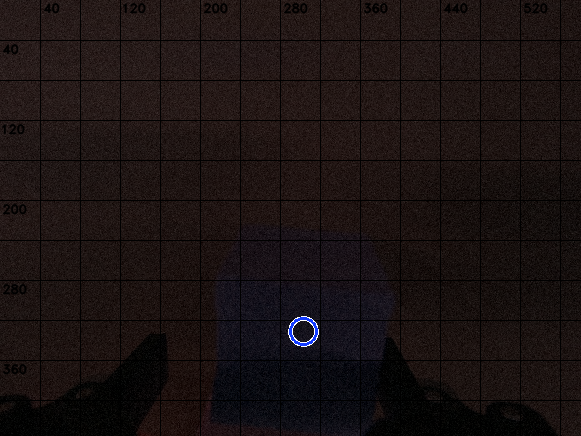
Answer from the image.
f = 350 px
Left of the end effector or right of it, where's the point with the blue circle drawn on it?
right

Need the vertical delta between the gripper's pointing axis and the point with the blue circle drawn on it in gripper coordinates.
up: 2.8 centimetres

